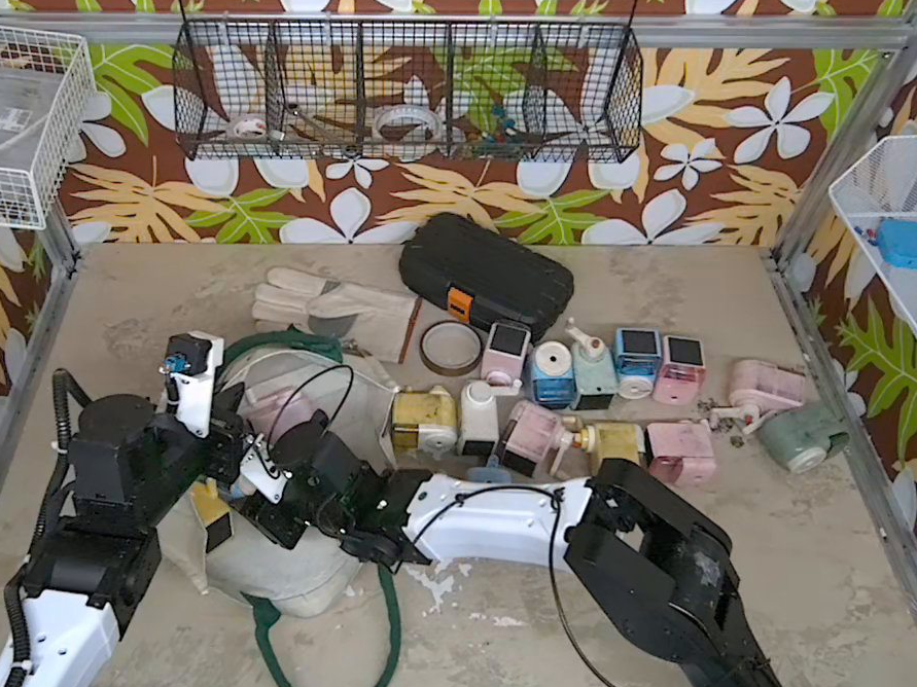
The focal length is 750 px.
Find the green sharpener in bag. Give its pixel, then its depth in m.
(802, 436), 0.961 m
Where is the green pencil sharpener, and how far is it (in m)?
(595, 390), 1.000 m
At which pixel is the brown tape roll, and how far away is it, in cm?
(449, 348), 111.1 cm
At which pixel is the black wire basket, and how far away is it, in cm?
(388, 76), 99.5 cm
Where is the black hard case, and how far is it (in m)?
(481, 274), 1.129 m
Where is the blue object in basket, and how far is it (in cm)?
(902, 243), 87.6 cm
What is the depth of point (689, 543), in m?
0.550
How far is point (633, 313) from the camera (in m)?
1.158
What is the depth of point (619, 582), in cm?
51.7
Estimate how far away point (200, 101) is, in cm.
101.3
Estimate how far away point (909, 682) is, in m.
0.832
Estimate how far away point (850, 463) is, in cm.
101.1
